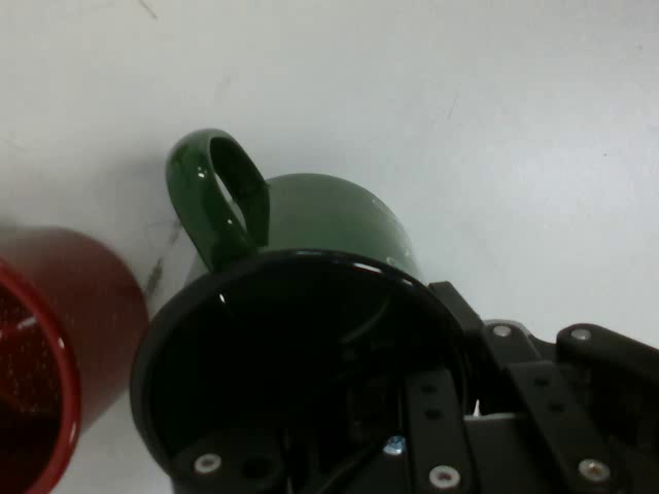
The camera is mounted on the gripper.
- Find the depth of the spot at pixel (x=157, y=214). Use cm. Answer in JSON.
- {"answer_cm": 26.7}
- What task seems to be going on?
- picking up a green mug
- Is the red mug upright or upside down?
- upright
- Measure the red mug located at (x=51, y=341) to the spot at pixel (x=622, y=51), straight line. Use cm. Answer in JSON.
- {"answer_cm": 24.0}
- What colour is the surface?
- The surface is white.
